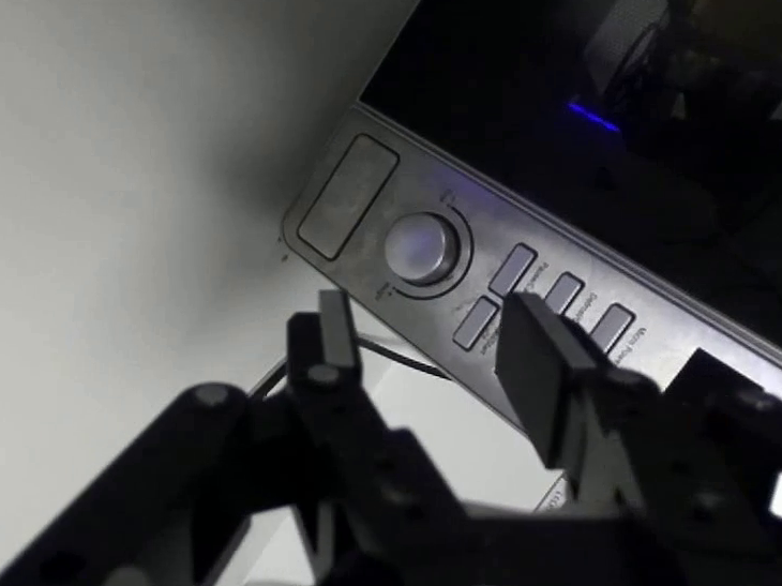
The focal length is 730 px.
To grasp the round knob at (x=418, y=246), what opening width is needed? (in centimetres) 3.2 cm
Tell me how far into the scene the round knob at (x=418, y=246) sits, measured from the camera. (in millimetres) 319 mm
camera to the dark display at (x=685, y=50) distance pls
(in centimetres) 28.7 cm
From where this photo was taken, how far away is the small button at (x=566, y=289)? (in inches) 11.5 in
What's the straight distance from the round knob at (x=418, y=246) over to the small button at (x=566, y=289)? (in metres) 0.063 m
